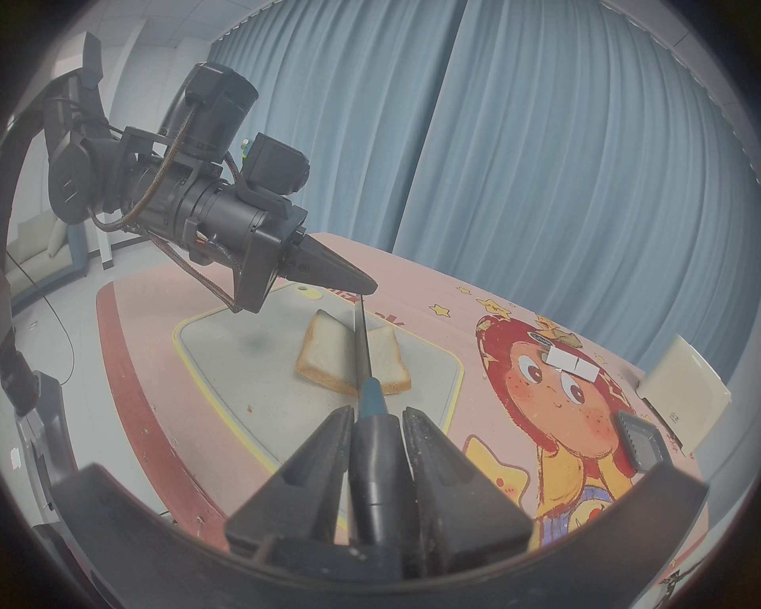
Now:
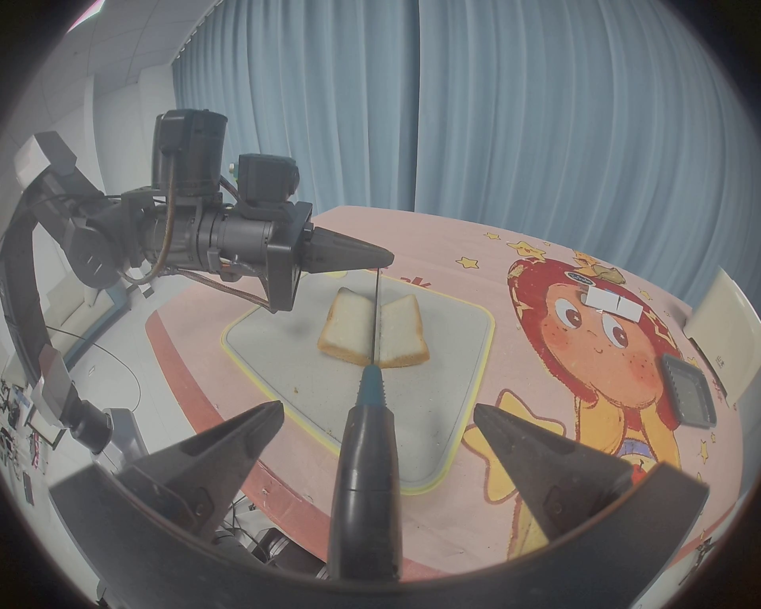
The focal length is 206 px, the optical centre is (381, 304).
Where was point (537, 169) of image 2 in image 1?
[511, 237]
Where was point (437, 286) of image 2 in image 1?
[410, 326]
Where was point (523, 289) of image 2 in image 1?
[489, 342]
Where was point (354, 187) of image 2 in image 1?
[340, 219]
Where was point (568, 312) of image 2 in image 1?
[530, 368]
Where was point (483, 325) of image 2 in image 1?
[452, 370]
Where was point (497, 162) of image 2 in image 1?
[477, 225]
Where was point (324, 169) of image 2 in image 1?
[316, 194]
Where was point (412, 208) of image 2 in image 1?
[390, 251]
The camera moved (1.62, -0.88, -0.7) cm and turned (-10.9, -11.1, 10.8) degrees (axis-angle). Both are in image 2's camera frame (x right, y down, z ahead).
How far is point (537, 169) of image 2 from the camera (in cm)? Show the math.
In image 1: (511, 237)
Lens distortion: too large to triangulate
Depth: about 64.0 cm
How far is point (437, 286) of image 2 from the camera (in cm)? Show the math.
In image 1: (410, 326)
Lens distortion: small
With the camera's turn undone = (410, 326) rotated by (10.9, 11.1, -10.8) degrees = (452, 277)
Parallax in x = 452 - 437 = 15 px
Pixels from centre = 452 - 381 = 71 px
Depth = (focal length * move right - pixels from centre * move ahead) / parallax = (206 * 1.62 - 71 * (-0.7)) / 15 = (333.72 - (-49.7)) / 15 = 383.42 / 15 = 25.6 cm
